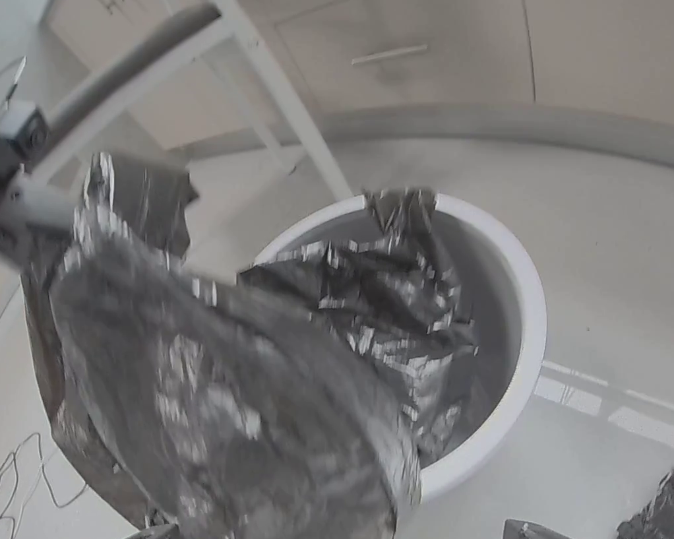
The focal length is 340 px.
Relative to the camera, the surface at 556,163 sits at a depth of 0.57m.
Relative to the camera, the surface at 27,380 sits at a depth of 0.97m.
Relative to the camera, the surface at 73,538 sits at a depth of 0.48m.
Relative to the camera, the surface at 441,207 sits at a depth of 0.24m.
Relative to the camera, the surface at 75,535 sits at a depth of 0.49m.
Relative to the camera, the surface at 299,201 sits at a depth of 0.80m.
